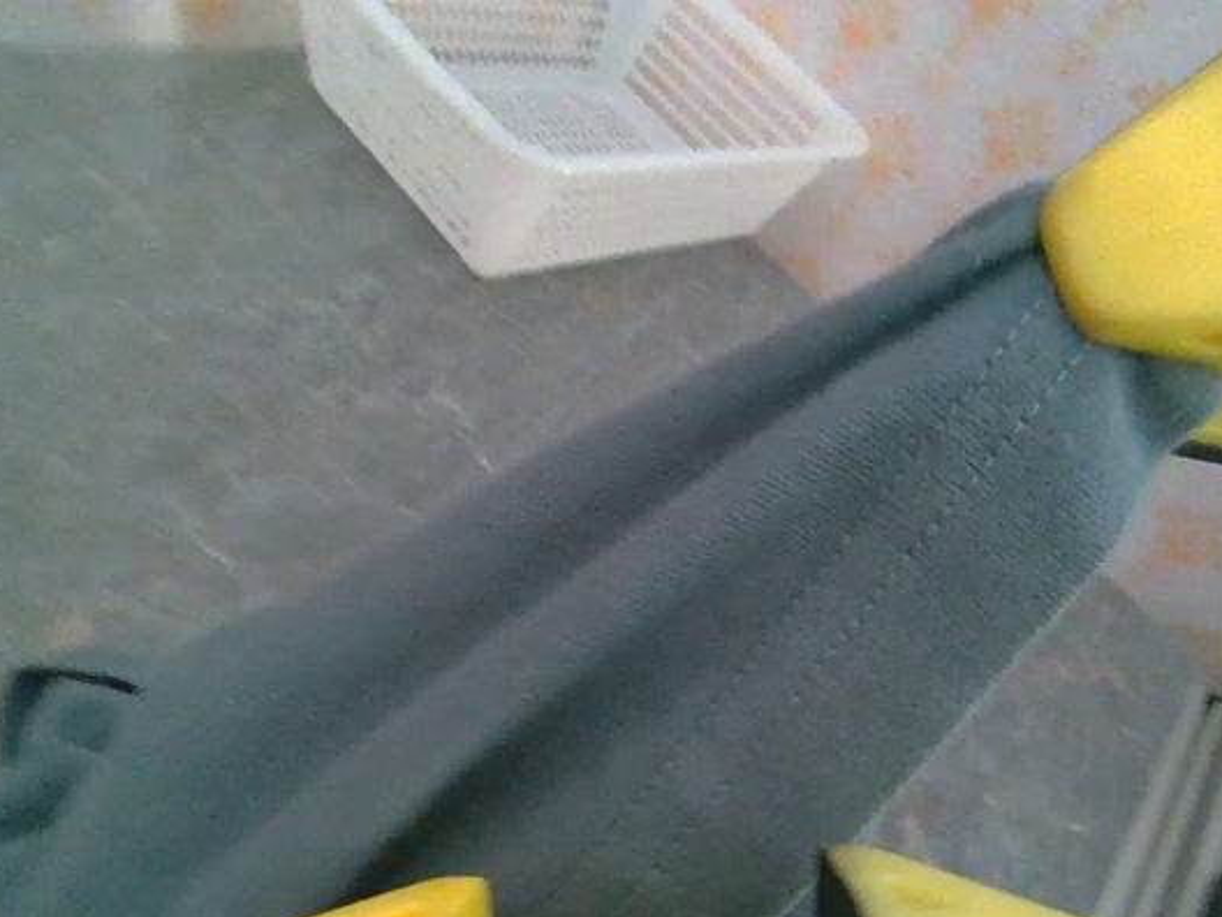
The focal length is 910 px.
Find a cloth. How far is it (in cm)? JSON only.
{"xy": [653, 670], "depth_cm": 9.6}
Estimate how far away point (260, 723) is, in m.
0.12
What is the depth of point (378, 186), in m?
0.54
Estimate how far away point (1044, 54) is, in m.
0.59
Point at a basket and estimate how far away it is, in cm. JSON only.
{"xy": [561, 133], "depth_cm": 67.2}
